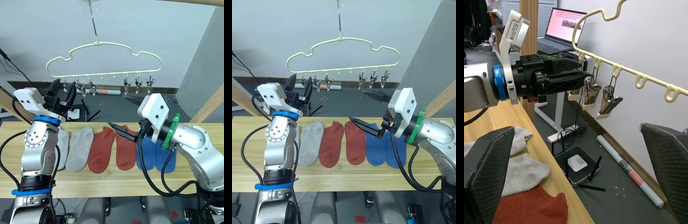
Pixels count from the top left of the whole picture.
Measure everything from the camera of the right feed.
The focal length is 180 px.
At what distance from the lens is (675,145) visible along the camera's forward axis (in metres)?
0.08

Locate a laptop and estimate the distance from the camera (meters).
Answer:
[563,28], 1.231 meters

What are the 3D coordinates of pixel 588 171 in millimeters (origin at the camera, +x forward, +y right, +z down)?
(1083, 69, 351)

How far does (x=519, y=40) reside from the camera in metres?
0.23

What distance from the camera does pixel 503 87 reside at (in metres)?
0.23

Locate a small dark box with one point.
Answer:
(577, 164)

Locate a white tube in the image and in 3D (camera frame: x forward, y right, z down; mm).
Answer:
(633, 173), at (1131, 345, 371)

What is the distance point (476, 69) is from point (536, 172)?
220 millimetres

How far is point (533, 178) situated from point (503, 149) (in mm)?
281

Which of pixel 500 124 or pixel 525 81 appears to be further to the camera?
pixel 500 124

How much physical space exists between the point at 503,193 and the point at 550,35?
3.978ft

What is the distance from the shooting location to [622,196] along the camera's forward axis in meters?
1.05

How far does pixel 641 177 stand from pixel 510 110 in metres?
0.93

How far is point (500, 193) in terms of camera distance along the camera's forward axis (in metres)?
0.08

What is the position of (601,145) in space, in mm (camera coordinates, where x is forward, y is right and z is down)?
(1360, 185, 247)

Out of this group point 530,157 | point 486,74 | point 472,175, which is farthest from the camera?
point 530,157

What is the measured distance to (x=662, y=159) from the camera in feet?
0.29

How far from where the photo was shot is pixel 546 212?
29.7 centimetres

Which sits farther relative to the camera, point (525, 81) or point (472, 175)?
point (525, 81)
